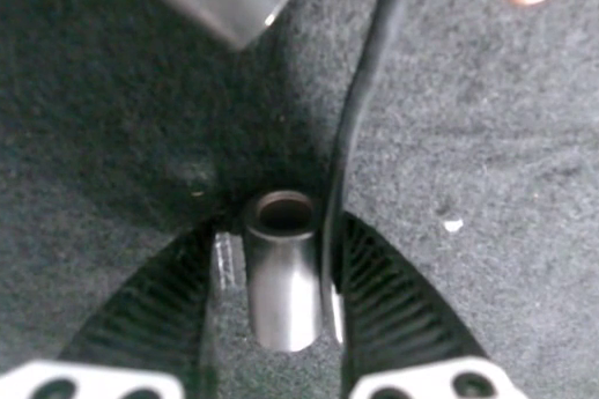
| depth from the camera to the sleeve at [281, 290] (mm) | 122 |
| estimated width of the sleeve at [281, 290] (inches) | 0.7 |
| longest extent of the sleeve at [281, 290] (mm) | 41 |
